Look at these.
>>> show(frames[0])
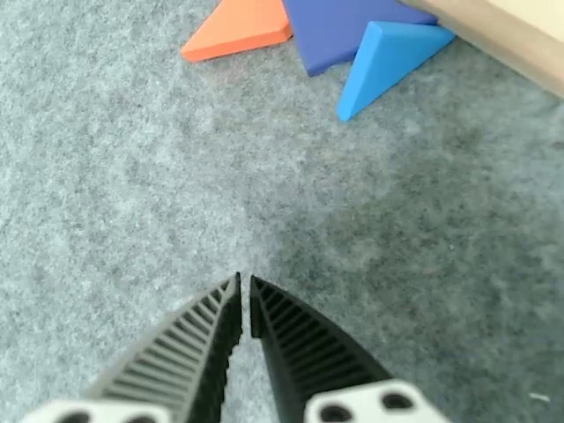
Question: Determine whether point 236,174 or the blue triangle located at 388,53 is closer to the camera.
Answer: The blue triangle located at 388,53

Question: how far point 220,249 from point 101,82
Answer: 0.098 meters

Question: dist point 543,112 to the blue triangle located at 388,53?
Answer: 0.046 meters

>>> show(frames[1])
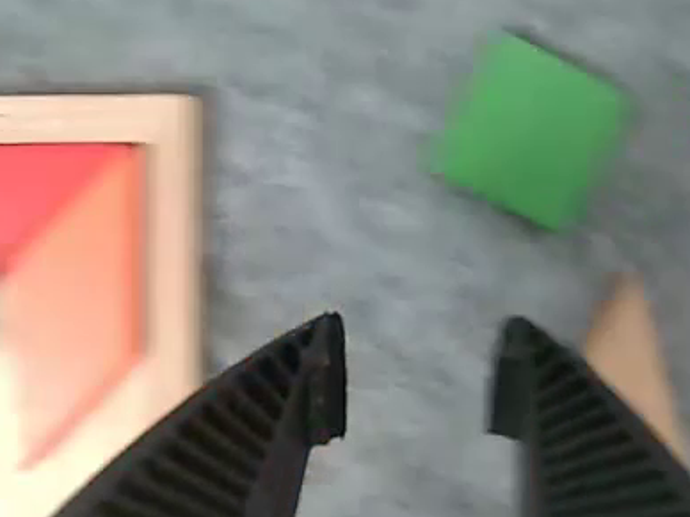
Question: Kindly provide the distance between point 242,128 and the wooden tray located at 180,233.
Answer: 0.029 meters

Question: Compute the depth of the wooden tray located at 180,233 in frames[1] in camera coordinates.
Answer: 0.181 meters

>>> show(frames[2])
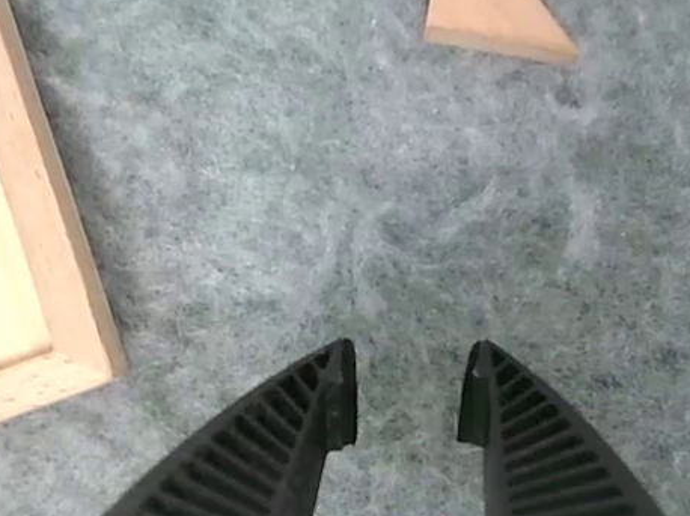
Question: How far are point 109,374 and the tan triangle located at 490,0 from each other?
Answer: 0.114 meters

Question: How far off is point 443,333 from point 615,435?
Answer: 0.044 meters

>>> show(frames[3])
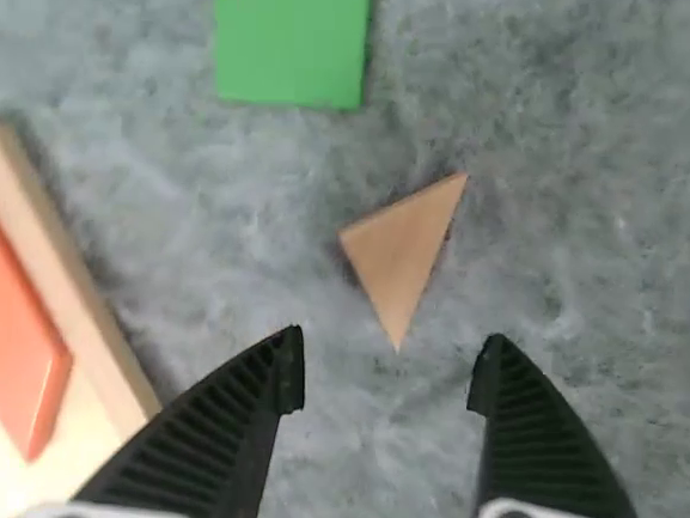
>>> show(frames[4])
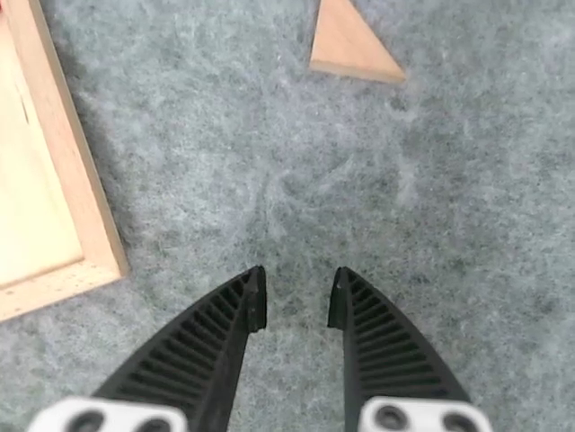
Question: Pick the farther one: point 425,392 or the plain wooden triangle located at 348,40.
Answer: The plain wooden triangle located at 348,40

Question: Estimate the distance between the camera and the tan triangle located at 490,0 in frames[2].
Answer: 0.150 meters

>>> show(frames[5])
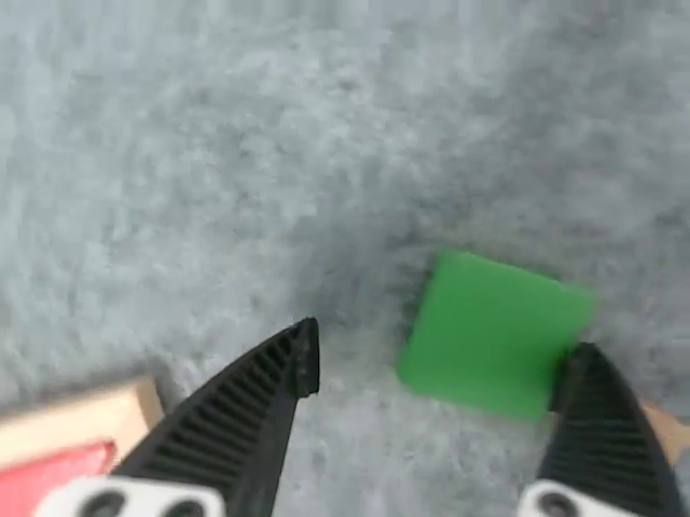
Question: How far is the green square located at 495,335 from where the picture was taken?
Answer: 0.116 meters

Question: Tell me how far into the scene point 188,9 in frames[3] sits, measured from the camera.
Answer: 0.133 meters

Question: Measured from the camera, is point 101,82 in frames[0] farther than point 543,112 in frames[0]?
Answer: Yes

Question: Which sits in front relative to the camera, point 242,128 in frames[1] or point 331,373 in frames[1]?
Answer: Point 331,373 in frames[1]

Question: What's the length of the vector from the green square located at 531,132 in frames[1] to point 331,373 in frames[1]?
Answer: 0.091 meters

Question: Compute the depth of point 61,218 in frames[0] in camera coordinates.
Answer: 0.174 meters

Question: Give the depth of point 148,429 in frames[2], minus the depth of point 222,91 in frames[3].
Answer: 0.021 meters

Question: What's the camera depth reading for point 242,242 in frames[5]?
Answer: 0.123 meters

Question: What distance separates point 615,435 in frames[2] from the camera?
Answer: 0.149 meters

